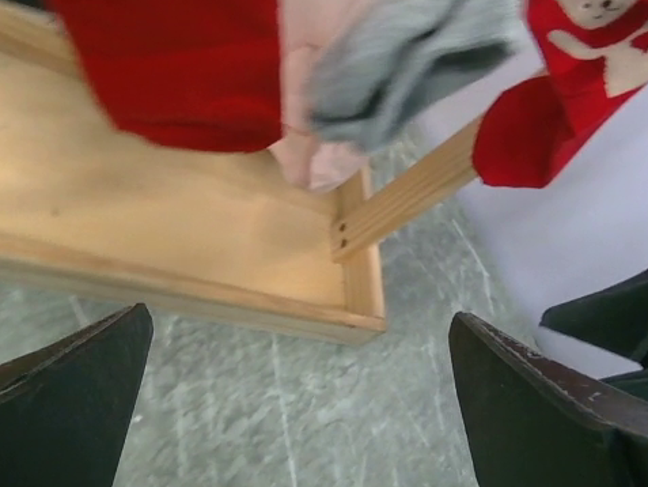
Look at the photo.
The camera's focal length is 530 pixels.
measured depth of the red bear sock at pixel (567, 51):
301 millimetres
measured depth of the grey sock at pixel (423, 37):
134 millimetres
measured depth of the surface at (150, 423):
434 millimetres
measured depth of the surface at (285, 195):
625 millimetres
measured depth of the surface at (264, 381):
513 millimetres
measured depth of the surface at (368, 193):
639 millimetres
